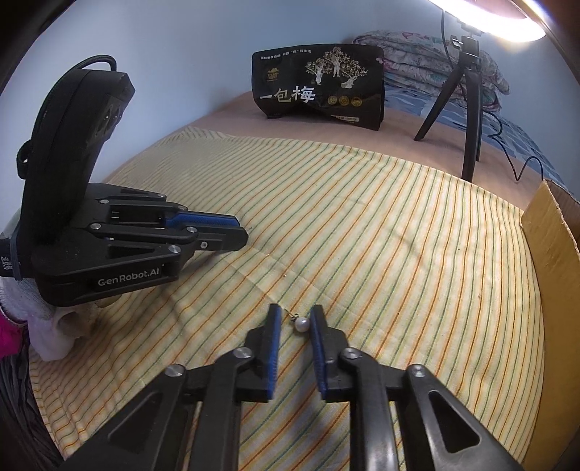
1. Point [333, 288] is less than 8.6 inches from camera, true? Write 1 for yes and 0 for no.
1
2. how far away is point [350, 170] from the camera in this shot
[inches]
8.4
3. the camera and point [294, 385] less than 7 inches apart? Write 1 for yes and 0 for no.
1
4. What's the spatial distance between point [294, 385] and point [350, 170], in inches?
7.8
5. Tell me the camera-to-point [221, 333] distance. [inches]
4.8
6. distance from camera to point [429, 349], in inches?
3.9
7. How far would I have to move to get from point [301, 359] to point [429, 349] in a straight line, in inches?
2.8
